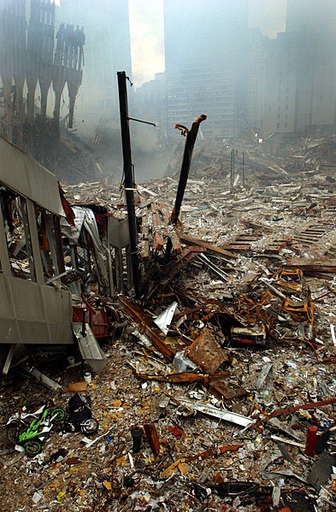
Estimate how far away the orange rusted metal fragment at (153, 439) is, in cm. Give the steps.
Edges: (148, 423), (157, 455)
Physical span ≈ 36.6 cm
Span in pixels = √((157 - 148)² + (455 - 423)²) = 33 px
Focal length ≈ 340 px
Depth = focal length · physical span / span in pixels = 340 · 36.6 / 33 = 377.1 cm
